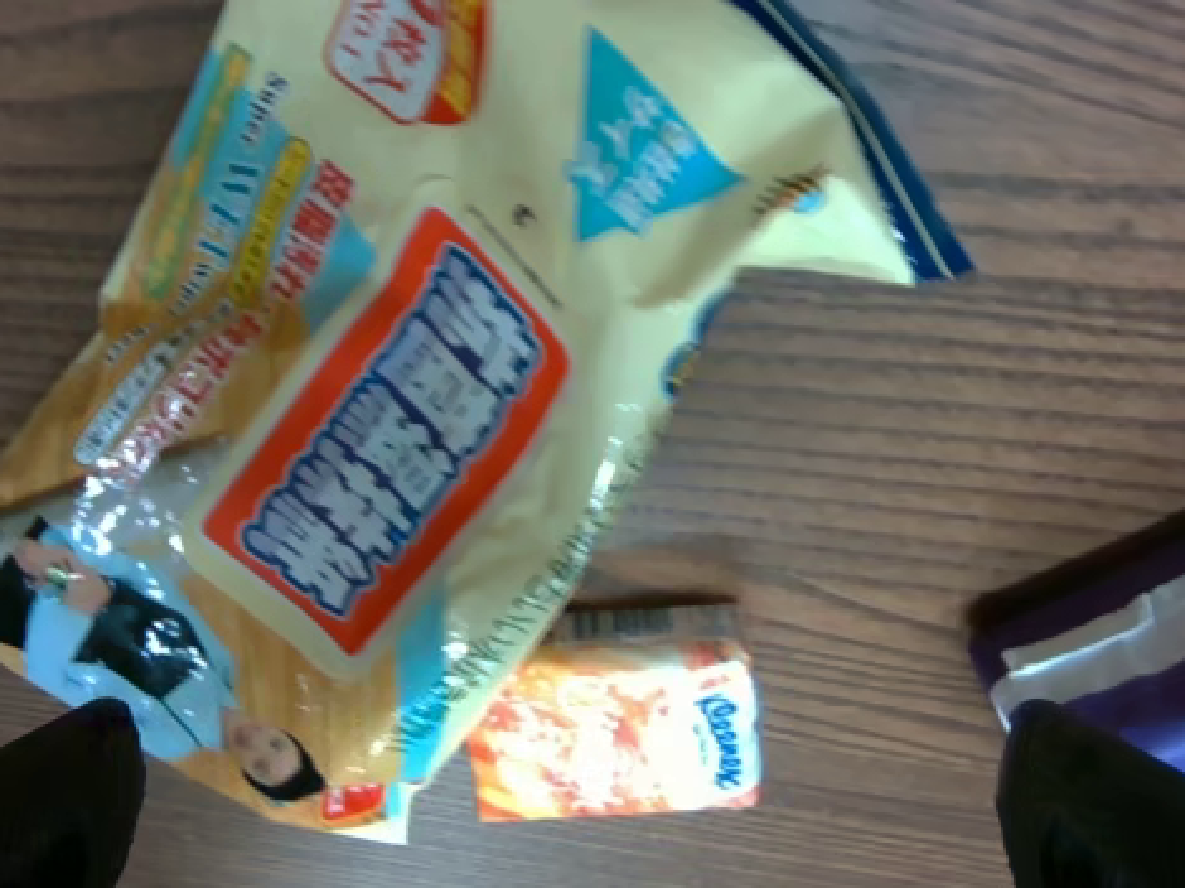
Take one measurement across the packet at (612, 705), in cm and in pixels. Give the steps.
True size ≈ 5.2 cm
Endpoints: (607, 615), (618, 814)
Size in the image = √((618 − 607)² + (814 − 615)²) = 199 px
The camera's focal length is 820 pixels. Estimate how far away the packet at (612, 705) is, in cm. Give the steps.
Distance = focal length × true size ÷ size in the image = 820 × 5.2 ÷ 199 = 21.4 cm
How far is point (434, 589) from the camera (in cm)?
16.2
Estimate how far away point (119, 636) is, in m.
0.169
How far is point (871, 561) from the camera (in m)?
0.212
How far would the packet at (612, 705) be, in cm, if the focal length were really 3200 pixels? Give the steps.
Distance = focal length × true size ÷ size in the image = 3200 × 5.2 ÷ 199 = 83.6 cm
